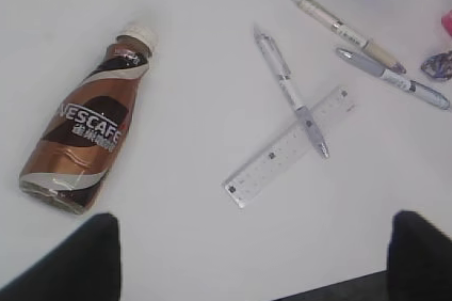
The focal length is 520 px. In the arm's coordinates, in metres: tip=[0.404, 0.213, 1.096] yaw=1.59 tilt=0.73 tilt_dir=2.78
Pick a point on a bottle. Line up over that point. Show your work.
Bottle: pixel (66, 171)
Spot straight below the gripper: (118, 264)
Error right in the picture: about -0.047 m
Error up in the picture: about 0.064 m
Picture right, in the arm's axes = (cos(yaw), sin(yaw)) = (cos(1.59), sin(1.59)) = (-0.019, 1.000)
Picture up, in the arm's axes = (-sin(yaw), cos(yaw)) = (-1.000, -0.019)
Move = error right * picture right + error up * picture up = -0.047 * (-0.019, 1.000) + 0.064 * (-1.000, -0.019) = (-0.063, -0.048) m
Target = tip + move = (0.404, 0.213) + (-0.063, -0.048) = (0.341, 0.165) m
Length of the move = sqrt((-0.063)^2 + (-0.048)^2) = 0.079 m
Lined up before the move (within 0.02 m)? 0.079 >= 0.02, so no
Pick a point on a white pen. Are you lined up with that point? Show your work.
White pen: pixel (268, 46)
Spot straight below the gripper: (118, 264)
Error right in the picture: about 0.128 m
Error up in the picture: about 0.209 m
Picture right, in the arm's axes = (cos(yaw), sin(yaw)) = (cos(1.59), sin(1.59)) = (-0.019, 1.000)
Picture up, in the arm's axes = (-sin(yaw), cos(yaw)) = (-1.000, -0.019)
Move = error right * picture right + error up * picture up = 0.128 * (-0.019, 1.000) + 0.209 * (-1.000, -0.019) = (-0.211, 0.124) m
Target = tip + move = (0.404, 0.213) + (-0.211, 0.124) = (0.193, 0.337) m
Length of the move = sqrt((-0.211)^2 + 0.124^2) = 0.245 m
Lined up (within 0.02 m)? 0.245 >= 0.02, so no
